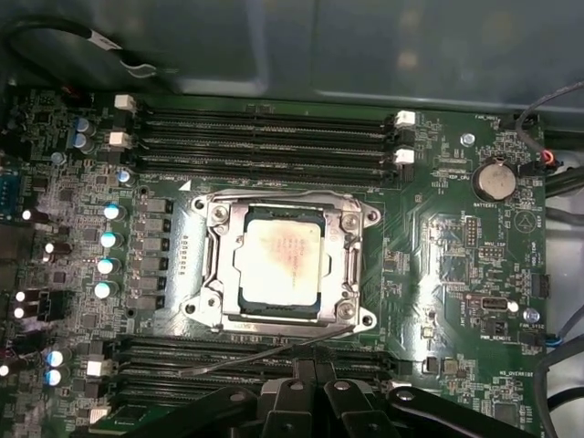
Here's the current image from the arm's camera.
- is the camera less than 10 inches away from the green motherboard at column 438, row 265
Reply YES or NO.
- YES
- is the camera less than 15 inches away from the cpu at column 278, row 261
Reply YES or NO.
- YES
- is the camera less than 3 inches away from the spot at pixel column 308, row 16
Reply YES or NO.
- NO
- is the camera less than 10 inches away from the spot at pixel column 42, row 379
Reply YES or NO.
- YES
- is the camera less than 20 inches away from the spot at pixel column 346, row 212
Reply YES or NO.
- YES
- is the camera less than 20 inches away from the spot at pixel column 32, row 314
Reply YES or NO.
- YES
